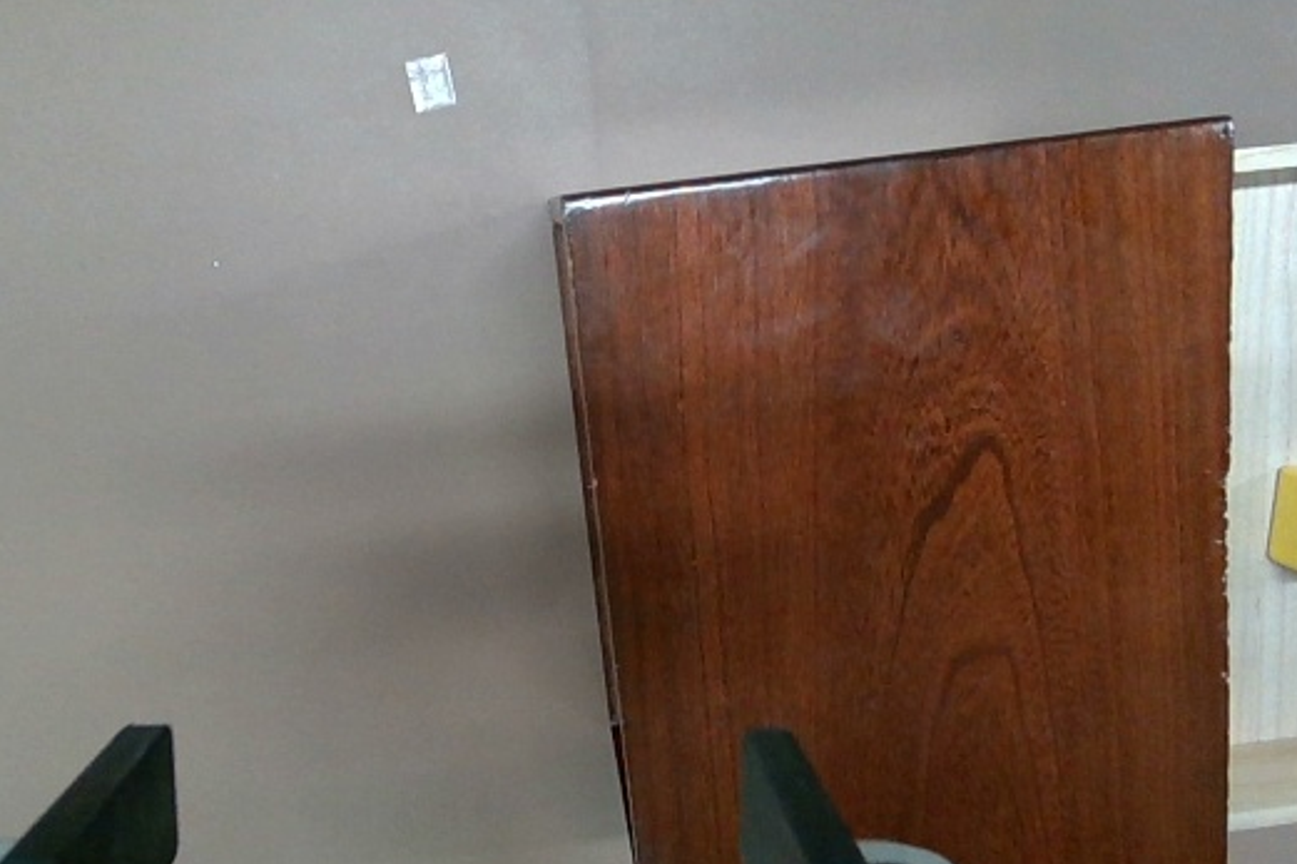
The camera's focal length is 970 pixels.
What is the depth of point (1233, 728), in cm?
50.8
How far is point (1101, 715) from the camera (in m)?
0.40
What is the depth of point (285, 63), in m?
0.55
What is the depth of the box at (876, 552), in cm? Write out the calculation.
Actual size ≈ 25.6 cm
Endpoints: (596, 584), (1224, 513)
Size in pixels = sqrt((1224 - 596)^2 + (584 - 513)^2) = 632 px
Depth = focal length * actual size / size in pixels = 970 * 25.6 / 632 = 39.3 cm
